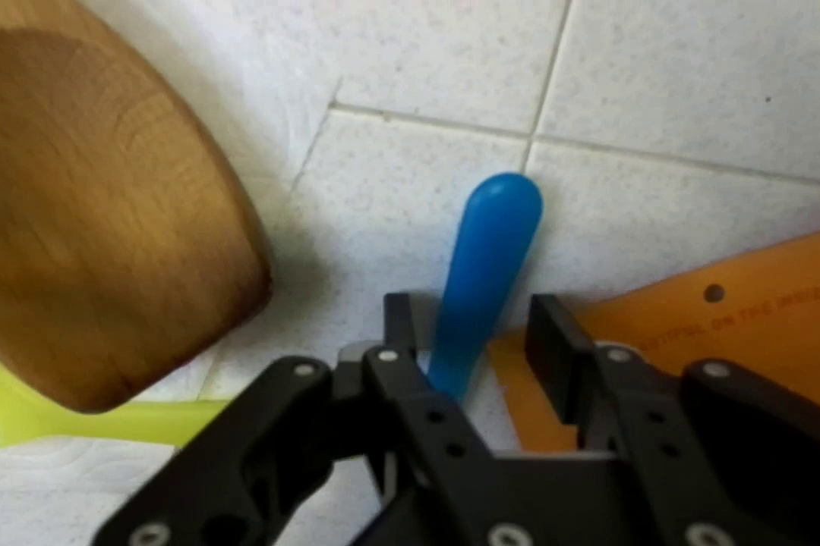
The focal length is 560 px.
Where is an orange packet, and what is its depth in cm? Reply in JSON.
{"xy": [726, 311], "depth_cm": 16.5}
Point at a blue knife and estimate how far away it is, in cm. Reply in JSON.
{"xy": [488, 257], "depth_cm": 15.5}
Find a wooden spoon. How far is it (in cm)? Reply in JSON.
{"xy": [74, 221], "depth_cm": 13.0}
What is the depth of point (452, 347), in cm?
16.9
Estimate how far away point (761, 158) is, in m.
0.155
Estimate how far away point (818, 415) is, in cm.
10.5
